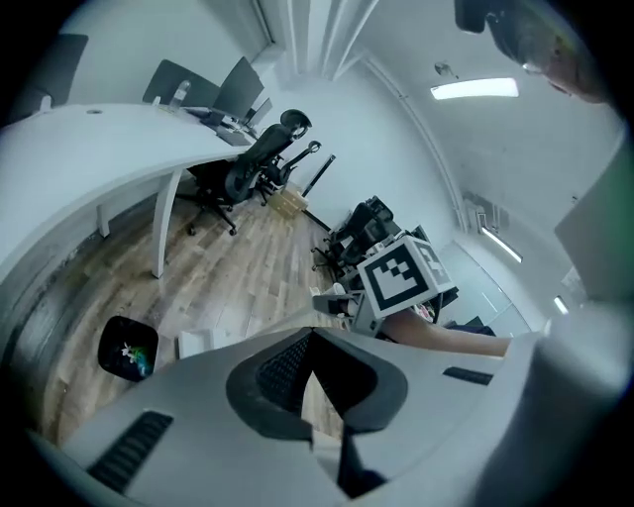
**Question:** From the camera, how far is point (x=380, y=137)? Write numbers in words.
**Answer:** seven feet

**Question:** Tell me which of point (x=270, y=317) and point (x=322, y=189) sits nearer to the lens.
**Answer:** point (x=270, y=317)

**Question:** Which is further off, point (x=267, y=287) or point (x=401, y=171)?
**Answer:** point (x=401, y=171)

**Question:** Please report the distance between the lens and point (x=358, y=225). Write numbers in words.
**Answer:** six feet

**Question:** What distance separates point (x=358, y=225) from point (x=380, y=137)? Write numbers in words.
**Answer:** six feet

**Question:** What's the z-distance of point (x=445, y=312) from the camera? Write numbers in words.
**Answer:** nine feet

